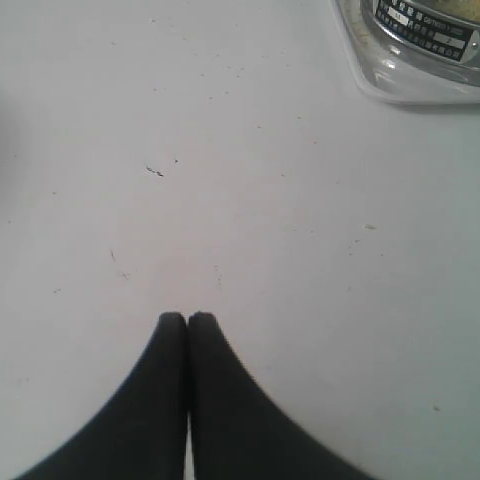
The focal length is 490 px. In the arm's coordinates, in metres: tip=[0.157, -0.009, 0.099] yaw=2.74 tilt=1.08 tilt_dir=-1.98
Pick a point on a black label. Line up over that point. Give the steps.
Black label: at (435, 35)
Spot straight below the gripper: (181, 470)
Gap right in the picture ≈ 0.177 m
Gap up in the picture ≈ 0.271 m
Picture right, in the arm's axes = (cos(yaw), sin(yaw)) = (cos(2.74), sin(2.74)) = (-0.920, 0.391)
Picture up, in the arm's axes = (-sin(yaw), cos(yaw)) = (-0.391, -0.920)
Move = gap right × picture right + gap up × picture up = 0.177 × (-0.920, 0.391) + 0.271 × (-0.391, -0.920) = (-0.269, -0.180) m
Target = tip + move = (0.157, -0.009) + (-0.269, -0.180) = (-0.112, -0.189) m
Length of the move = √((-0.269)² + (-0.180)²) = 0.324 m
Lined up before moving (within 0.02 m)? 0.324 ≥ 0.02, so no
